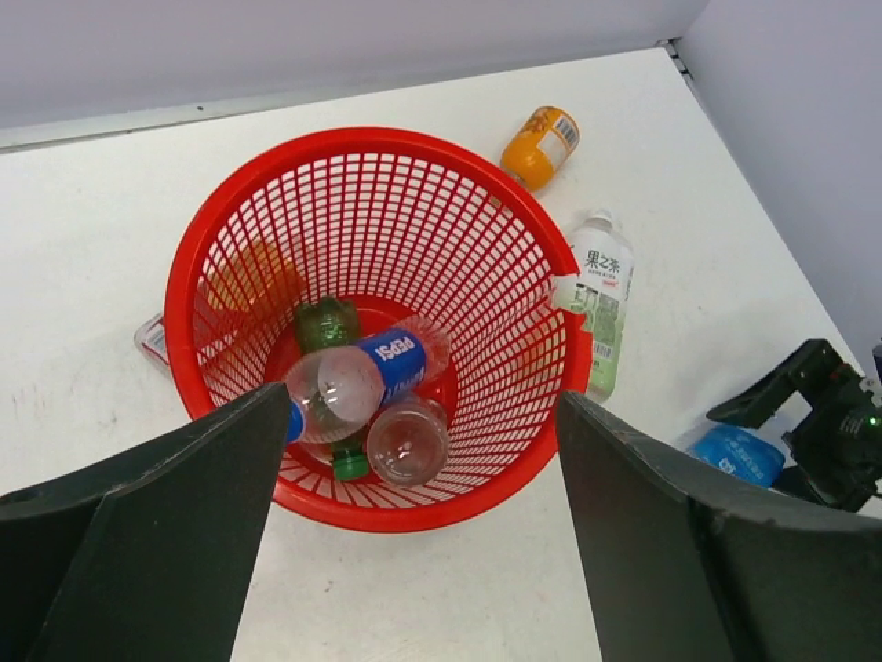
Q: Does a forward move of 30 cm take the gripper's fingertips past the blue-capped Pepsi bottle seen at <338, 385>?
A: Yes.
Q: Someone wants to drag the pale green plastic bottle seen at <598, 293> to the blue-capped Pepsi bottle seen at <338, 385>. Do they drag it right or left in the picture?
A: Left.
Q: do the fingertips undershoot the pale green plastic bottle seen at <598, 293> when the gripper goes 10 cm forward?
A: Yes.
